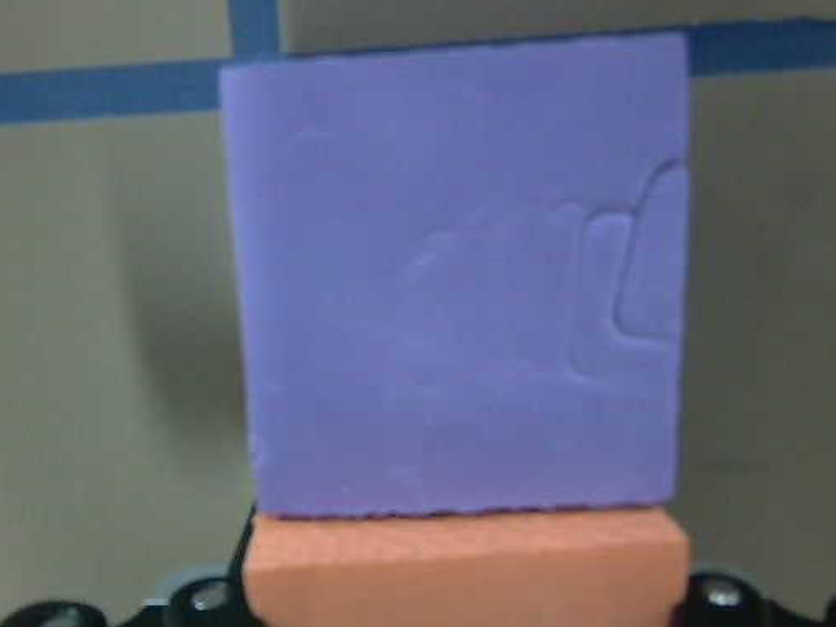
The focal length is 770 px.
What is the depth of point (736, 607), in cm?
10.8
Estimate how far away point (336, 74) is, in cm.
10.2
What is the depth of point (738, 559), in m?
0.179
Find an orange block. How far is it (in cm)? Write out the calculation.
Pixel: (461, 624)
Endpoints: (261, 619), (671, 619)
Size in the image = 671 - 261 = 410 px
Physical size ≈ 5.9 cm
Distance from the camera = focal length * physical size / size in the image = 770 * 5.9 / 410 = 11.1 cm
